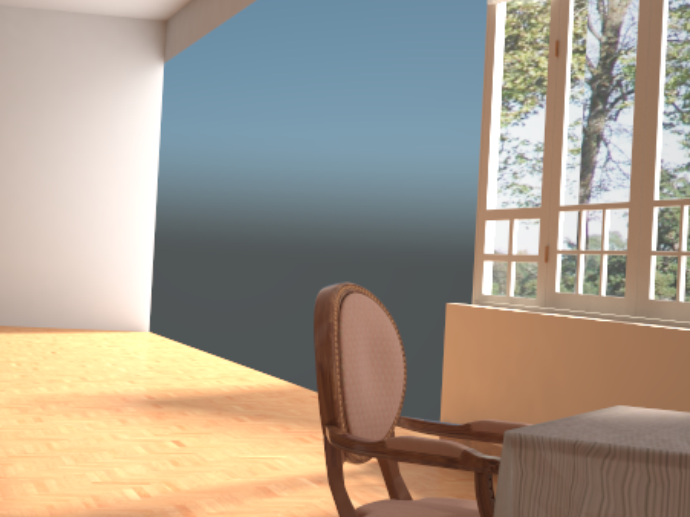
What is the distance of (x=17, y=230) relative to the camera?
16690 mm

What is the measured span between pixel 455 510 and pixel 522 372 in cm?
347

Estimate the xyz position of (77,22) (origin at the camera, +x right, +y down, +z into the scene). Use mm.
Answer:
(-3382, -2991, 16891)

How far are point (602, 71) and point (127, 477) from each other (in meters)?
2.81

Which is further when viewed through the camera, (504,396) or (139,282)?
(139,282)

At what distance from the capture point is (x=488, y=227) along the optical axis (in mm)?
7357

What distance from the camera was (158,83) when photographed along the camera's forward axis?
1724cm

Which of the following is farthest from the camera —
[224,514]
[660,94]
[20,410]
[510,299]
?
[20,410]

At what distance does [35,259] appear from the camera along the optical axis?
16.8m

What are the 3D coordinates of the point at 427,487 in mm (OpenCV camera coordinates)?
(365, 1025, 6163)

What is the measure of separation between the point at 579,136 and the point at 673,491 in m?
4.18

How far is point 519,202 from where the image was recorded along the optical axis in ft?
23.0

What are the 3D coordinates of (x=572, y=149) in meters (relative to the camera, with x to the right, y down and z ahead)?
(1.07, -0.52, 6.51)

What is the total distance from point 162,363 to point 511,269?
231 inches

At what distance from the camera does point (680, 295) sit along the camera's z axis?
558 centimetres

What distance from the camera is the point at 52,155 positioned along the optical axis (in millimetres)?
16820

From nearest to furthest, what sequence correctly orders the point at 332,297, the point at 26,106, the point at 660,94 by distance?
the point at 332,297
the point at 660,94
the point at 26,106

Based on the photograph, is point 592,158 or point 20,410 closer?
point 592,158

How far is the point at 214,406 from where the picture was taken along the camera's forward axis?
8.96m

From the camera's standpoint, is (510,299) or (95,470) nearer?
(95,470)

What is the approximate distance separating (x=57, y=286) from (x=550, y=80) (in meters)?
11.2

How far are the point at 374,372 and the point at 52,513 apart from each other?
7.34 ft

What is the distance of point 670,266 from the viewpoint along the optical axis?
18.6ft
